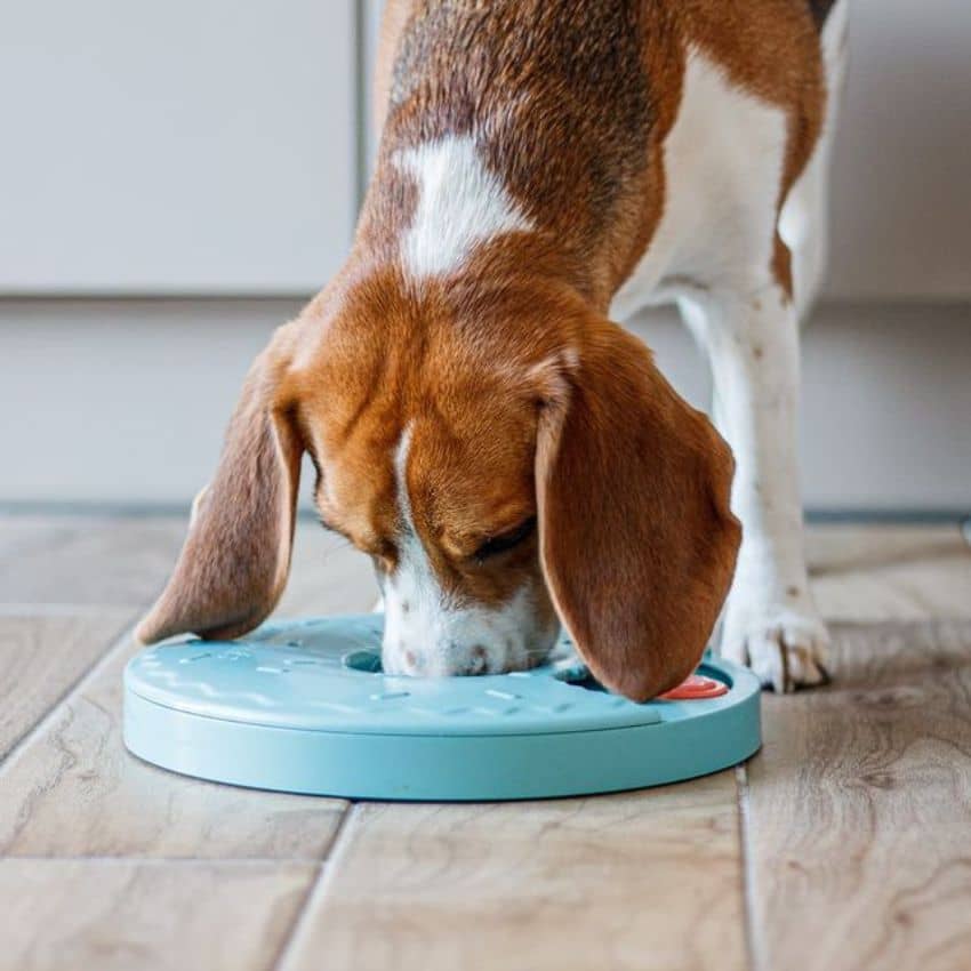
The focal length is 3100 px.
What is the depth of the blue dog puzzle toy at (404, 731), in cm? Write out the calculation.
Endpoints: (123, 707), (760, 707)
True size ≈ 23.5 cm
Size in pixels = 760 − 123 = 637 px
Depth = focal length × true size / size in pixels = 3100 × 23.5 / 637 = 114.4 cm
